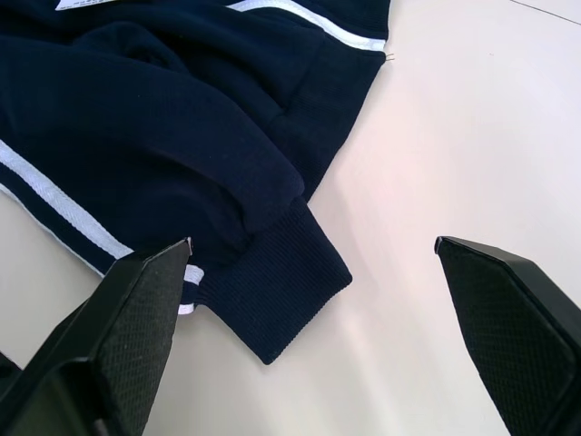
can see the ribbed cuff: Yes
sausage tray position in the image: Not in frame
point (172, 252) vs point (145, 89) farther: Point (145, 89)
